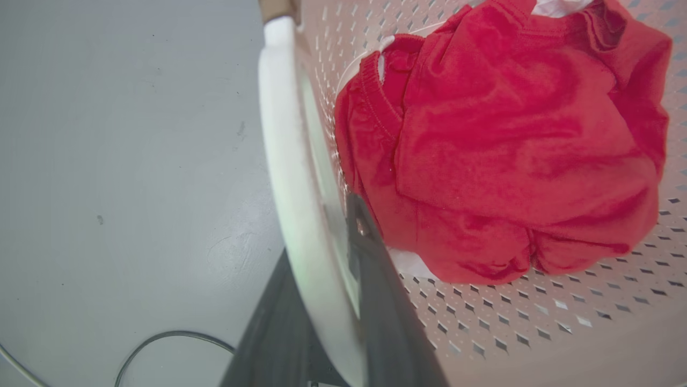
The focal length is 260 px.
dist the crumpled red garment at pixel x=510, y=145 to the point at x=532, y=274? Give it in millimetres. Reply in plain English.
From the crumpled red garment at pixel x=510, y=145 to the point at x=532, y=274 it is 104 mm.
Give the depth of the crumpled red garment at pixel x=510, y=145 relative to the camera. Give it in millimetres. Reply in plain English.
Along the camera's viewing axis, the crumpled red garment at pixel x=510, y=145 is 189 mm out.
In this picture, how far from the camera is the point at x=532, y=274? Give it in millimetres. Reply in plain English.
The depth of the point at x=532, y=274 is 203 mm.
